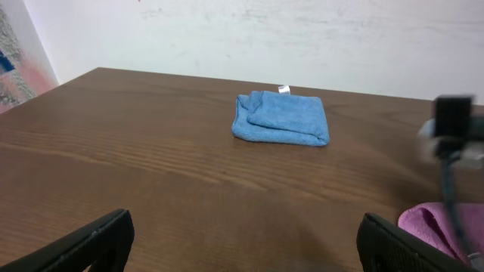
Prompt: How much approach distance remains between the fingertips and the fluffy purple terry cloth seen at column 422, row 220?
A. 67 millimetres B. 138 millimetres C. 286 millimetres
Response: B.

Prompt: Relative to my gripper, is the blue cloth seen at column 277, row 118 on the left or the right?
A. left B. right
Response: B.

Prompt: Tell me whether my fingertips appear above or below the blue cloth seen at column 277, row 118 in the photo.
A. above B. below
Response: B.

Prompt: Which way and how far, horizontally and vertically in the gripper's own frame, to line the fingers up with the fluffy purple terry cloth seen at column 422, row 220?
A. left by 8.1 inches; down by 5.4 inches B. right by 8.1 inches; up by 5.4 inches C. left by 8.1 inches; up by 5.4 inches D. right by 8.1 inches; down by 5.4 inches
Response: D.

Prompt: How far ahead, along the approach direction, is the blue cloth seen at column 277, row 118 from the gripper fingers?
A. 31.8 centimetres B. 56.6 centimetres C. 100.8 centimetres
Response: A.

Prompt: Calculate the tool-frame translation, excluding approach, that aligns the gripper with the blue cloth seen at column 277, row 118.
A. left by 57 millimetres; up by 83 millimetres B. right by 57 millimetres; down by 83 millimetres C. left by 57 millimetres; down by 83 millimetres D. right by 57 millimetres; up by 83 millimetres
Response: B.

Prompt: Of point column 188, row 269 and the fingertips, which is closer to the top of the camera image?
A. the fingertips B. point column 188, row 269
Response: A.

